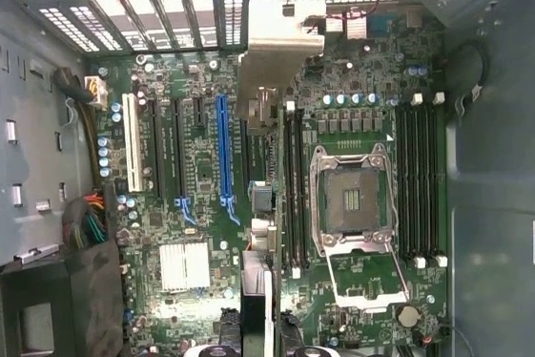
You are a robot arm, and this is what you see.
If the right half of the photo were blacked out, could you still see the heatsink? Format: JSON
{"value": "yes"}

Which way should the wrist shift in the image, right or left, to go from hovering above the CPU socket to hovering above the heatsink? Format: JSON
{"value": "left"}

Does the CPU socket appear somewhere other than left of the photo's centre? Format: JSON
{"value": "yes"}

